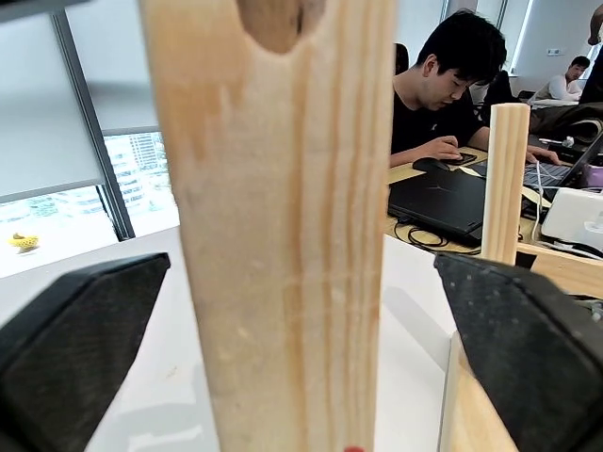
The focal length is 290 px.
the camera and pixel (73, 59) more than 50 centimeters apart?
Yes
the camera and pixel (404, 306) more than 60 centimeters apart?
No
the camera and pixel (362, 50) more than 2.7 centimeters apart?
Yes
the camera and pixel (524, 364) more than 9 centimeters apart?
No
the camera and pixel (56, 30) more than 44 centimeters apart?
Yes
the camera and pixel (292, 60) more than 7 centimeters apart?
No
